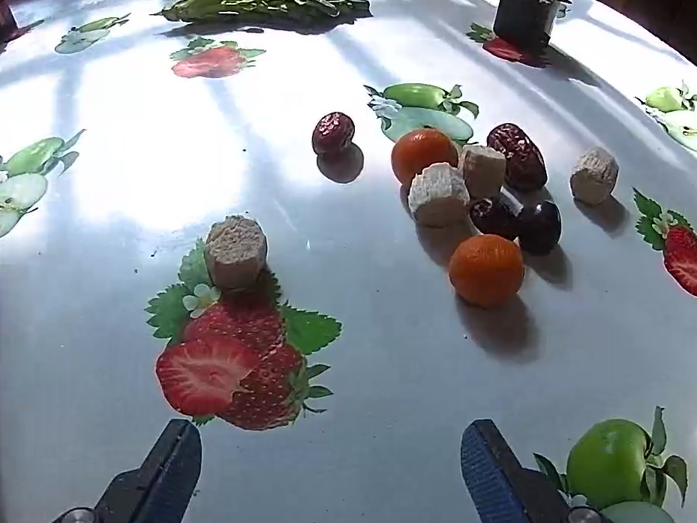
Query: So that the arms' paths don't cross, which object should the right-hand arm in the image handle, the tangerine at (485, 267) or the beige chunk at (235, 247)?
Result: the tangerine
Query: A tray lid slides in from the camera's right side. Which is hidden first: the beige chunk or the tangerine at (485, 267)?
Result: the tangerine
